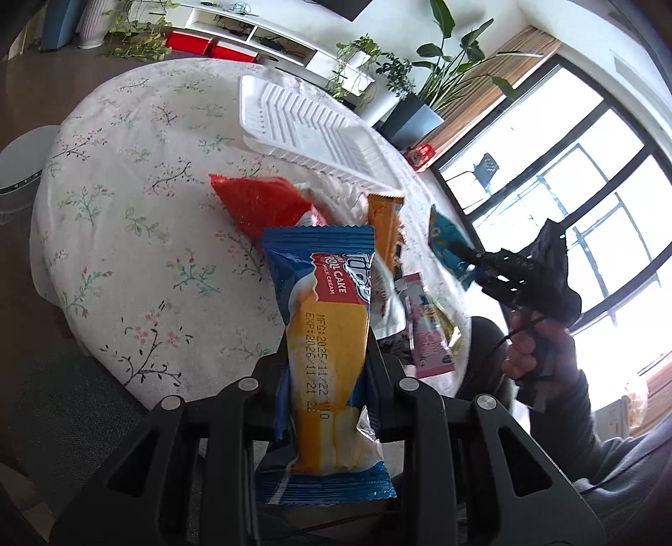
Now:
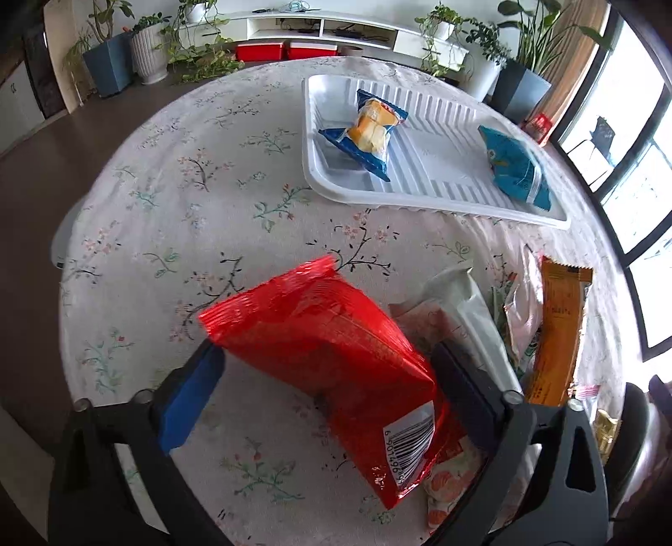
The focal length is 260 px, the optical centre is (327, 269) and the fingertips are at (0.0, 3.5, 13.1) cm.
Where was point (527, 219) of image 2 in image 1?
[366, 178]
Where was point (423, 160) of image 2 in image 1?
[301, 140]
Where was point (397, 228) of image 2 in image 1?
[279, 168]
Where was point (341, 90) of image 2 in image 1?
[259, 89]
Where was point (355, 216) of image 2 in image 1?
[255, 157]
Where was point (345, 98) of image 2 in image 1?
[260, 95]
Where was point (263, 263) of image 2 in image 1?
[203, 166]
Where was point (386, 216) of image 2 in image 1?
[273, 161]
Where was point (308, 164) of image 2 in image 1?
[238, 121]
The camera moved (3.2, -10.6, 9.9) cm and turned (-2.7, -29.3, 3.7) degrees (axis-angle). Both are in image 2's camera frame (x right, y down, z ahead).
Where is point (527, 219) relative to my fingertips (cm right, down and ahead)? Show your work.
Match in image 1: (366, 178)
Lens distortion: large, but it has little effect on this depth
Corrected for the turn = (366, 178) rotated by (2.7, 29.3, -3.7) degrees = (523, 131)
Disparity in y = 131 - 219 = -88 px
Pixels from centre = 131 - 269 = -138 px
Depth = (focal length * move down - pixels from centre * move ahead) / disparity = (260 * (-10.6) - (-138) * 9.9) / (-88) = (-2756 - (-1366.2)) / (-88) = -1389.8 / (-88) = 15.8 cm
Right of the camera ≈ 15.8 cm
Down from the camera ≈ -4.0 cm
From the fingertips = (right, down, depth) - fingertips = (15.8, -4.0, 15.8) - (0.0, 3.5, 13.1) = (15.8, -7.5, 2.7) cm
Would the fingertips close on that exact spot? no
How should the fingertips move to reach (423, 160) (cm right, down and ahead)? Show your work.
Match in image 1: (301, 140)
Lens distortion: too large to triangulate
Estimated depth ≈ 21.9 cm
Right of the camera ≈ 9.1 cm
Down from the camera ≈ -10.3 cm
From the fingertips = (right, down, depth) - fingertips = (9.1, -10.3, 21.9) - (0.0, 3.5, 13.1) = (9.1, -13.8, 8.8) cm
Would the fingertips close on that exact spot? no
